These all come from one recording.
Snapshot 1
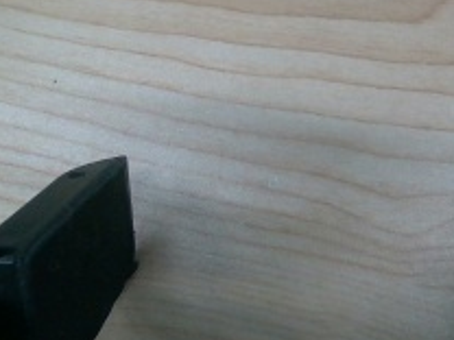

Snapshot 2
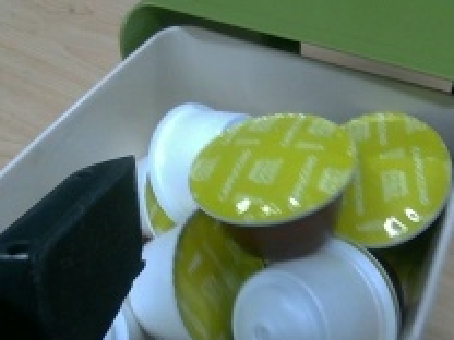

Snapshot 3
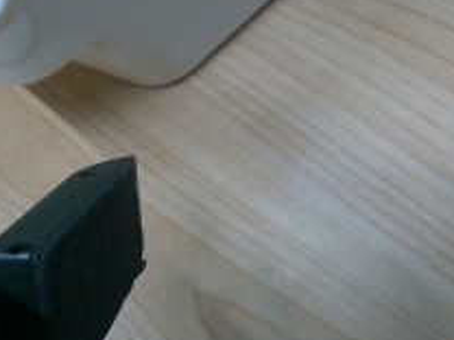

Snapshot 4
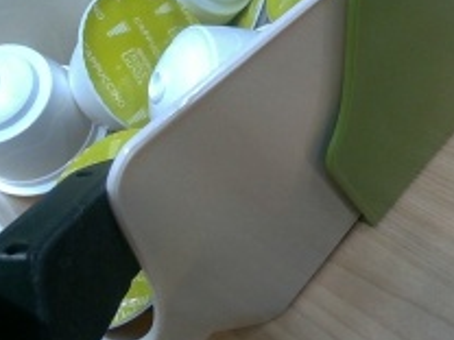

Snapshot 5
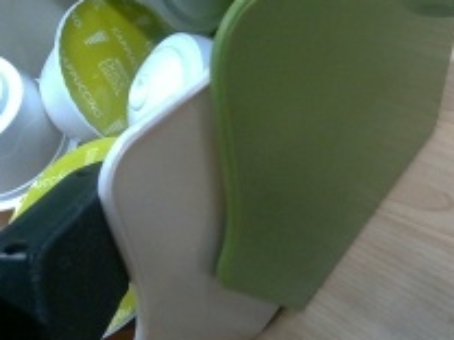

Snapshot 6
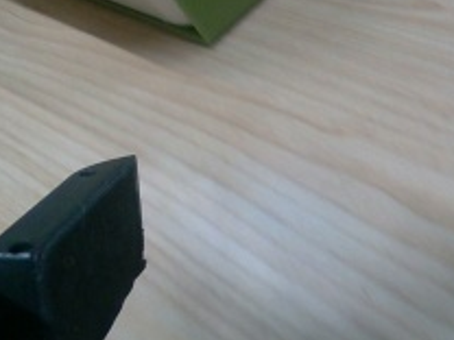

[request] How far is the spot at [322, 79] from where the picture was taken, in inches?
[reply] 7.5 in.
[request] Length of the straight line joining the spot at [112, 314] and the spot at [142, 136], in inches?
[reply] 4.3 in.
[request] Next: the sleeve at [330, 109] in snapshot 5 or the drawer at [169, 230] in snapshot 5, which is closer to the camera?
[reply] The drawer.
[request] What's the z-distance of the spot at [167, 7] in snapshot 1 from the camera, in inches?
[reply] 5.4 in.
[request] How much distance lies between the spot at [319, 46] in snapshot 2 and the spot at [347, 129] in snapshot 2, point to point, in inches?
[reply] 1.4 in.
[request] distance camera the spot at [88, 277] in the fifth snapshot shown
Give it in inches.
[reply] 2.9 in.
